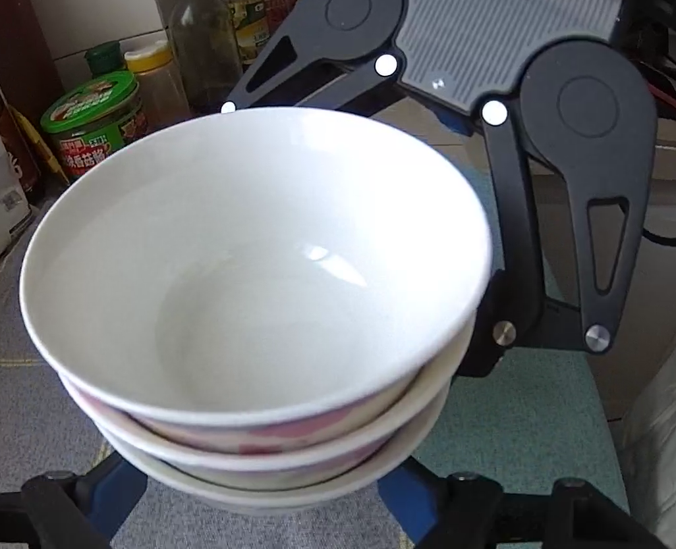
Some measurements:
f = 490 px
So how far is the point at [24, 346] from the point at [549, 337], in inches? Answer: 12.5 inches
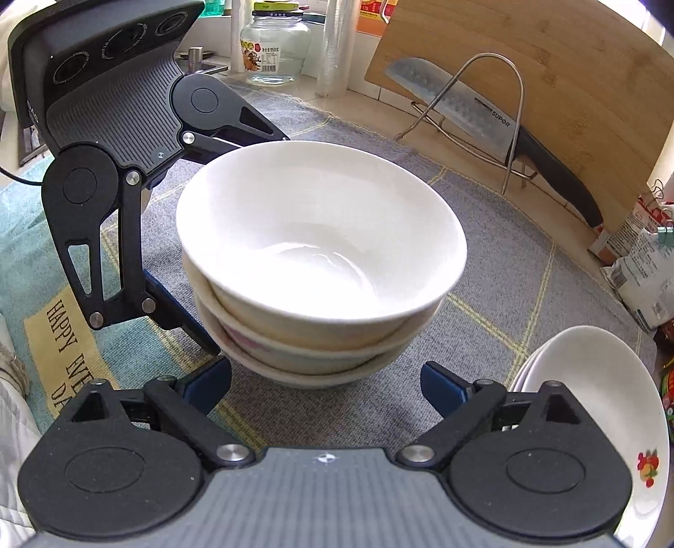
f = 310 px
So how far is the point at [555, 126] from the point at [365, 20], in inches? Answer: 12.8 inches
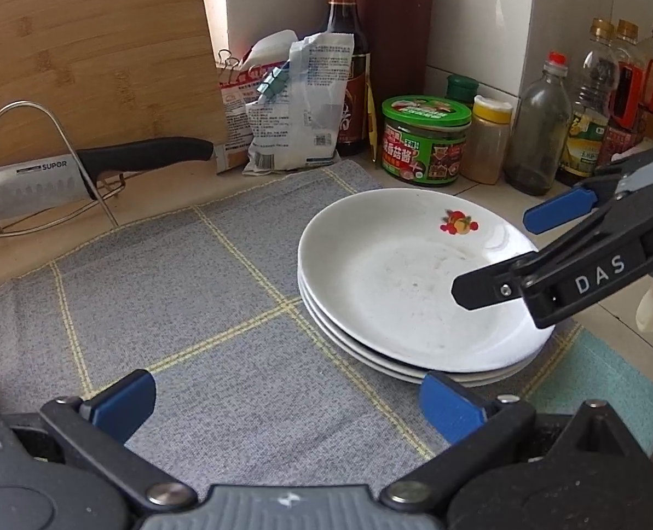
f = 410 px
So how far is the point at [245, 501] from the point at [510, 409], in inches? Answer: 2.6 inches
